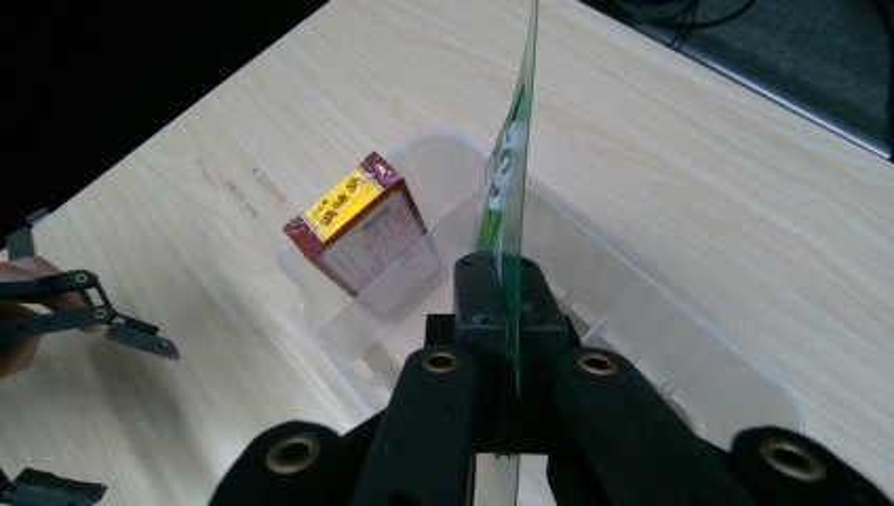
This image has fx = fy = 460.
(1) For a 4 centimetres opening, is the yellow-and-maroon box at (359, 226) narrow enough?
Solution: No
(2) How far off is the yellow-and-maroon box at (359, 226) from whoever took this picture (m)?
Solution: 0.220 metres
